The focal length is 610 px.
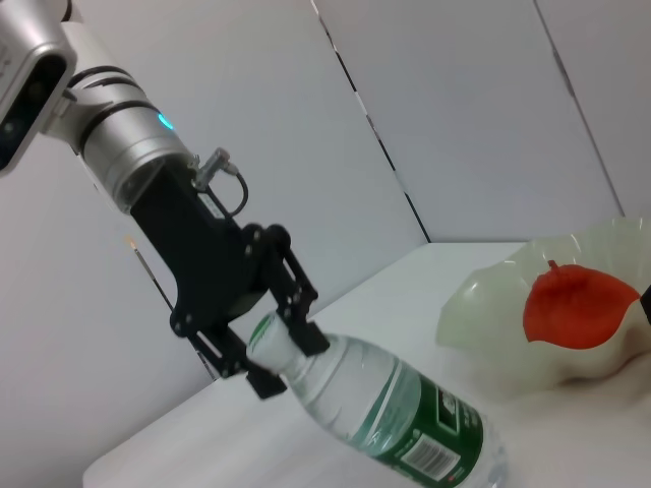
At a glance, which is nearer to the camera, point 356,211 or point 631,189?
point 631,189

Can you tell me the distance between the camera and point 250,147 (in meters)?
0.902

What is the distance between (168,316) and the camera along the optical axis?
0.867 metres

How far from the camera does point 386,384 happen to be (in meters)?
0.359

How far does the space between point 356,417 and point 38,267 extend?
59.9cm

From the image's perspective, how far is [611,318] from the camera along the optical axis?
43.2cm

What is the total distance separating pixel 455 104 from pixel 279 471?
0.478 meters

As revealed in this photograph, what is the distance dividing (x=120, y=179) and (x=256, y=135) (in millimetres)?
541

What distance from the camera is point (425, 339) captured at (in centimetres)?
66.7

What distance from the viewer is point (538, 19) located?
0.594 m

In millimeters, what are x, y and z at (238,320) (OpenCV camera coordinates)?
(-139, 112, 910)

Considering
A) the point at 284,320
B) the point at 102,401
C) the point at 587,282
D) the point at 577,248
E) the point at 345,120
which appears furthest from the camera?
the point at 345,120

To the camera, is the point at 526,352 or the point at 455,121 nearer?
the point at 526,352

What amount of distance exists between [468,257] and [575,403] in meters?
0.413

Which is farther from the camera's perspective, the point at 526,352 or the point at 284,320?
the point at 526,352

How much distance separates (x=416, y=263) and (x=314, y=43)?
0.367 metres

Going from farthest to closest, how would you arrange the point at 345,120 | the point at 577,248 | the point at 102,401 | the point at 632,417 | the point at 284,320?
the point at 345,120
the point at 102,401
the point at 577,248
the point at 632,417
the point at 284,320

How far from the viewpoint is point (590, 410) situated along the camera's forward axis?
0.428 metres

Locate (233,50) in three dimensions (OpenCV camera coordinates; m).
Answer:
(-0.141, -0.279, 0.885)

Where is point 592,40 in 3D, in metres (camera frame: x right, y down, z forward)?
(0.232, -0.183, 0.555)

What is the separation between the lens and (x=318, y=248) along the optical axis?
3.118 ft

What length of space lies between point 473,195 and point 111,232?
0.492 metres

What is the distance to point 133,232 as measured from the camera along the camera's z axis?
84.6 centimetres
